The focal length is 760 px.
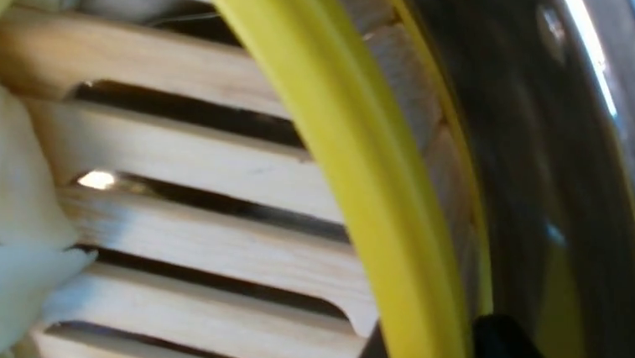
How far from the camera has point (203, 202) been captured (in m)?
0.14

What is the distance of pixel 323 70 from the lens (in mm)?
68

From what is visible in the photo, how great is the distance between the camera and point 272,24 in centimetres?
6.7

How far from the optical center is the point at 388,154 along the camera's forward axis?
0.07 m

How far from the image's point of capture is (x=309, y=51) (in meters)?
0.07

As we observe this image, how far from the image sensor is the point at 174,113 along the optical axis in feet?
0.43

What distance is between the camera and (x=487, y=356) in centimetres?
9.0
